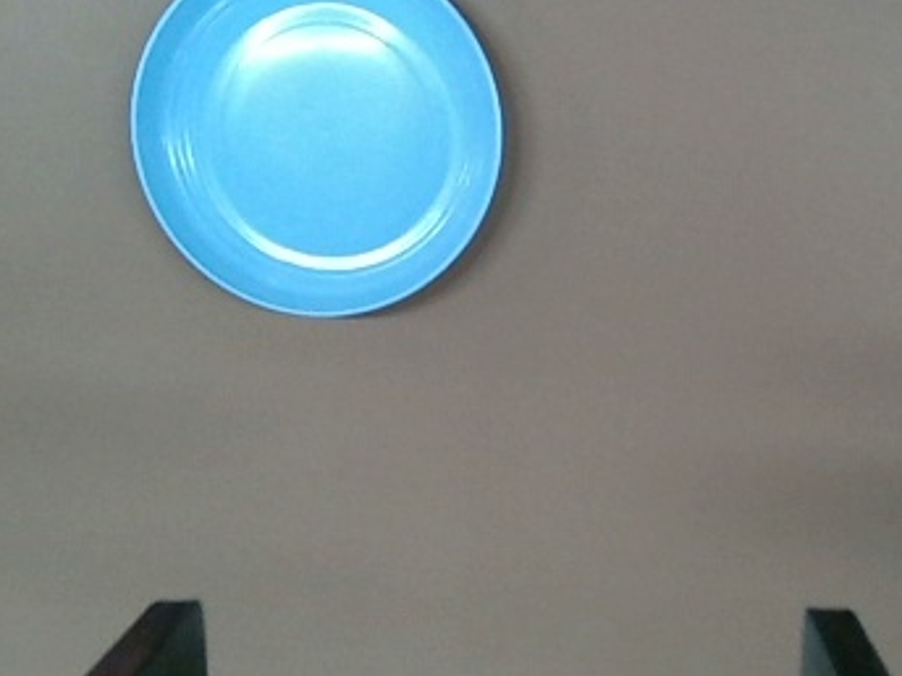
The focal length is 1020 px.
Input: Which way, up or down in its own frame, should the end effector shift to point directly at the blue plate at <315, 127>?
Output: up
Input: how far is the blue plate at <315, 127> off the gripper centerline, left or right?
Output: 12.9 centimetres left
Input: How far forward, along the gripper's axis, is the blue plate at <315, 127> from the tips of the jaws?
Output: 39.9 centimetres
